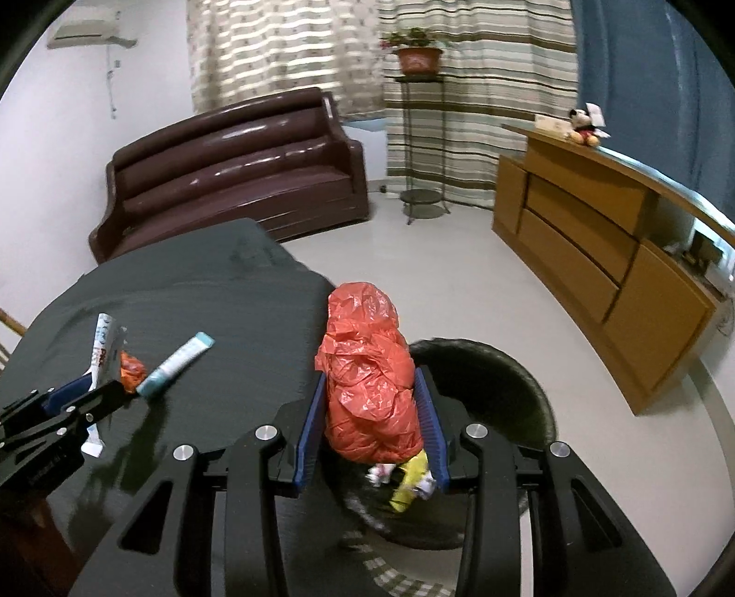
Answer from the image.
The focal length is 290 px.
1. From where this photo was taken, how far away is the black round bin near column 496, row 381? A rough figure will do.
304mm
2. Can you tell if the crumpled red plastic bag near column 366, row 367 is more than 220mm away from the camera? (Y/N)
N
3. Please compute the straight-line distance between the slim teal-ended tube near column 178, row 362 and pixel column 281, row 101. A rough figure will do.
2109mm
